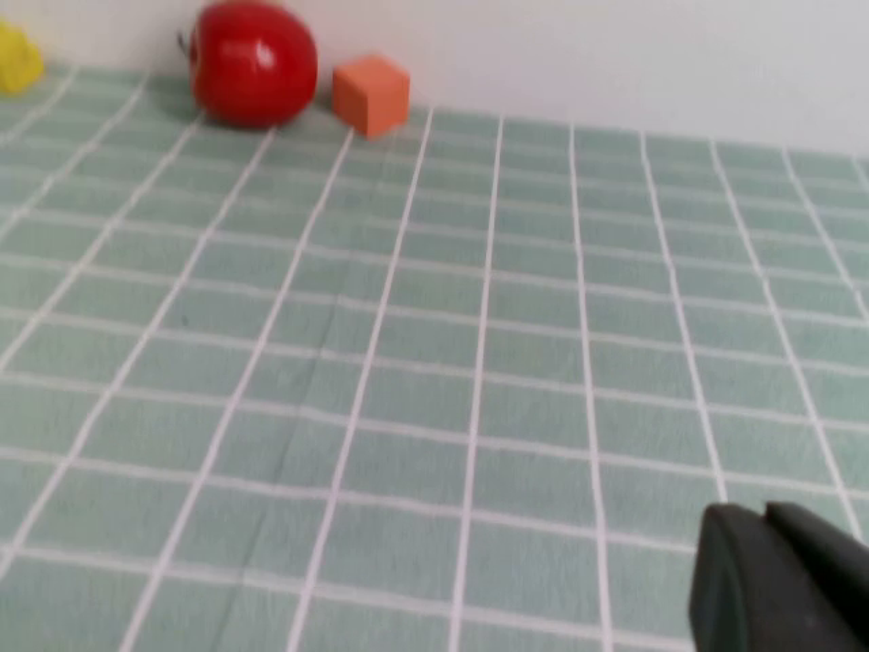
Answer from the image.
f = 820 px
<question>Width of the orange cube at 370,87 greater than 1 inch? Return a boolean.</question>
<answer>true</answer>
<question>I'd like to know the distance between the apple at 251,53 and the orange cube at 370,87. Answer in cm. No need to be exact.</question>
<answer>7 centimeters</answer>
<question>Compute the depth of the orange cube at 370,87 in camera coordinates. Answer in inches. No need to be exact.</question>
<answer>20 inches</answer>
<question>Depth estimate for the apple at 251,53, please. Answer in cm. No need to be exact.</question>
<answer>47 centimeters</answer>
